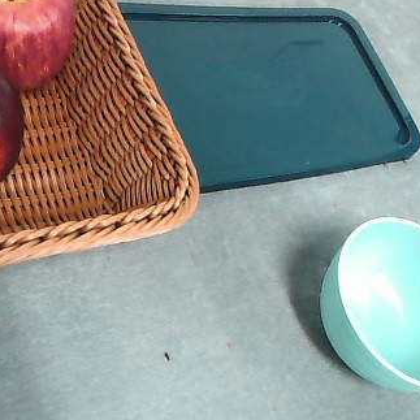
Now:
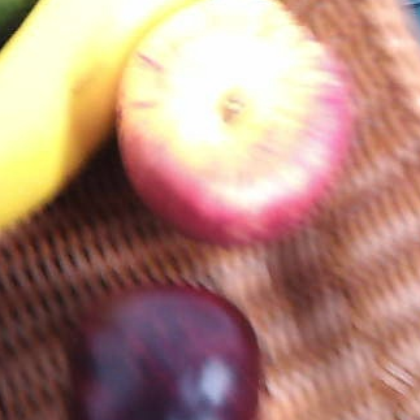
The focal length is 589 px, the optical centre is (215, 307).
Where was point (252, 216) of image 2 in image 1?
[20, 38]
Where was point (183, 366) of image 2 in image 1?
out of view
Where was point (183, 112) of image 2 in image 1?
out of view
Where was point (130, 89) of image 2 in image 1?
out of view
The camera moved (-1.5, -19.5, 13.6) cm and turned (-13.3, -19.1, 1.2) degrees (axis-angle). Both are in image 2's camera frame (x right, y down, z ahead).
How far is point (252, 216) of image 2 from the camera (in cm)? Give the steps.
In image 1: (20, 38)
Lens distortion: small
Without the rotation = (20, 38) rotated by (13.3, 19.1, -1.2) degrees = (204, -126)
Parallax in y = -126 - 216 = -342 px
Pixels from centre = -126 - 307 = -433 px
Depth = (focal length × move down - pixels from centre × move ahead) / parallax = (589 × (-19.5) - (-433) × 13.6) / (-342) = (-11485.5 - (-5888.8)) / (-342) = -5596.7 / (-342) = 16.4 cm
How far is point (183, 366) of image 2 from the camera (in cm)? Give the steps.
In image 1: out of view, so can't triangulate
Depth by eye ≈ 15.1 cm
